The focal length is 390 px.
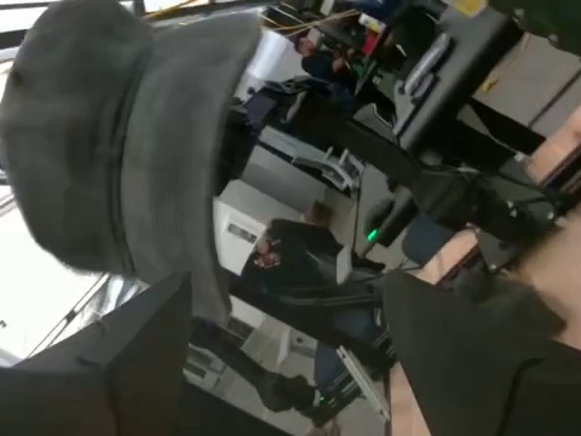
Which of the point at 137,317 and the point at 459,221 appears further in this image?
the point at 459,221

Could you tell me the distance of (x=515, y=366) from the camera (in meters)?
0.07

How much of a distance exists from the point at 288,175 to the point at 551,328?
203.51 inches

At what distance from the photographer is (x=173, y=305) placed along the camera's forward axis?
8.2 centimetres

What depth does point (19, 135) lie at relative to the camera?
0.21 m

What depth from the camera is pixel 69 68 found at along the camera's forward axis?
21.7cm

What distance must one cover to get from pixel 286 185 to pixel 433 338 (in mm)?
5595

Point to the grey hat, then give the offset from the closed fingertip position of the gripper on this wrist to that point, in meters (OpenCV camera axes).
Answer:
(111,144), offset (-0.105, -0.063, 0.112)

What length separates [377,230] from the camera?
1076 millimetres

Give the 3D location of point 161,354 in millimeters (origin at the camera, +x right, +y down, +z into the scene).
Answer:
(-26, 27, 77)

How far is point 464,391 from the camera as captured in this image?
7.7 cm

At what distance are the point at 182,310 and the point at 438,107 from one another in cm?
92.4

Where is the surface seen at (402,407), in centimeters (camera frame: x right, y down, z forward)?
(19.0, 32.5, 68.8)

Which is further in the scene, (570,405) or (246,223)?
(246,223)

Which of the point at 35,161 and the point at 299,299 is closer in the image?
the point at 35,161

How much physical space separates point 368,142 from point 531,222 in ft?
0.85

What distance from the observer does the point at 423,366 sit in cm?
9.0

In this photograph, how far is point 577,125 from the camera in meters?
0.64
